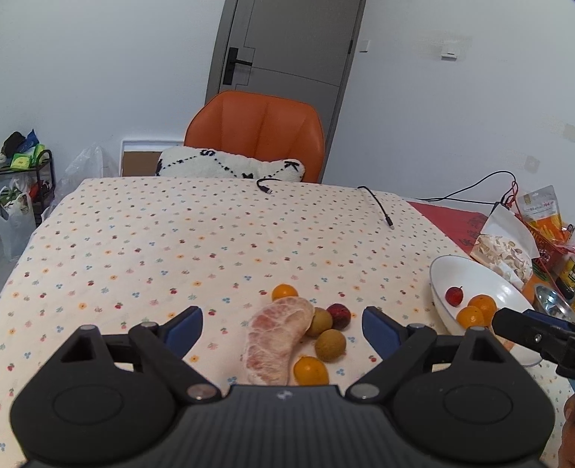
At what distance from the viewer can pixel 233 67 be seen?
1397 mm

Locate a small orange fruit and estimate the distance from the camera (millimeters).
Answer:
[284, 292], 252 millimeters

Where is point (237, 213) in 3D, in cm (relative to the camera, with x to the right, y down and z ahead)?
(-7.4, -3.1, 41.1)

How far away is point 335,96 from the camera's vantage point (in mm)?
1692

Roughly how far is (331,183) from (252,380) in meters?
1.784

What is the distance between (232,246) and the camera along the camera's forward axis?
334 millimetres

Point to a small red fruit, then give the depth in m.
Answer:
(453, 295), 0.301 m

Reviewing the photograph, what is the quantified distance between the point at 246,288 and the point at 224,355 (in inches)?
3.30

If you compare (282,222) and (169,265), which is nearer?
(169,265)

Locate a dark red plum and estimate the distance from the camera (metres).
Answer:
[339,314], 0.243 metres

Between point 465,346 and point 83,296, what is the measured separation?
285mm

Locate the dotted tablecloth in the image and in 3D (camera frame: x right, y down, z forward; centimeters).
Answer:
(174, 237), at (-13.8, 0.4, 32.2)

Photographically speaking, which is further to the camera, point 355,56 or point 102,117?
point 355,56

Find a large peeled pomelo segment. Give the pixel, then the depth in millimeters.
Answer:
(275, 342), 201 millimeters

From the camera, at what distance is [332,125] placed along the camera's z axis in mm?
1801

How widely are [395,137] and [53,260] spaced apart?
143.3 centimetres

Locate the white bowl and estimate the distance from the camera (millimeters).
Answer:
(485,277), 340 millimeters

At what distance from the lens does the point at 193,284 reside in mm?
261

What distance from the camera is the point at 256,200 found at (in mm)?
461

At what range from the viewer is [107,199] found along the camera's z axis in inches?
14.48

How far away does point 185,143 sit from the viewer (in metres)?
0.855

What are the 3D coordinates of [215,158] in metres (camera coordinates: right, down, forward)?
(-0.223, -0.234, 0.826)

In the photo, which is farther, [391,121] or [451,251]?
[391,121]
